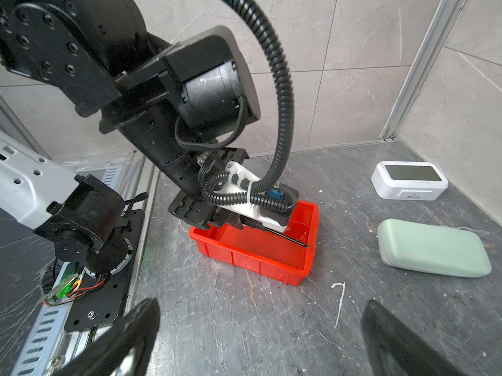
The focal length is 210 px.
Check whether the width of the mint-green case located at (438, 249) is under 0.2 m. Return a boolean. true
